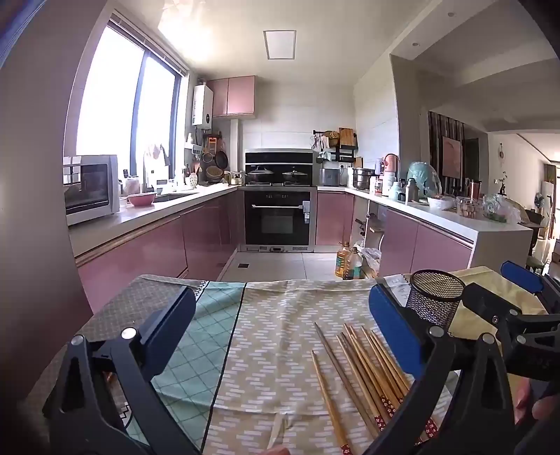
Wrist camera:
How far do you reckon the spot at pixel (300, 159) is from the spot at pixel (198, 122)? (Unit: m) 1.39
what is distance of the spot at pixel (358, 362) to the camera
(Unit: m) 0.23
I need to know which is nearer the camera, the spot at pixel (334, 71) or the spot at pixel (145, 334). spot at pixel (145, 334)
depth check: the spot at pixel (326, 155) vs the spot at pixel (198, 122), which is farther spot at pixel (326, 155)
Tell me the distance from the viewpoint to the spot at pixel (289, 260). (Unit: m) 2.40
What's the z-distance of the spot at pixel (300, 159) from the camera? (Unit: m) 2.75
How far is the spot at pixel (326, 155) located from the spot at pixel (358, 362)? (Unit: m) 2.85
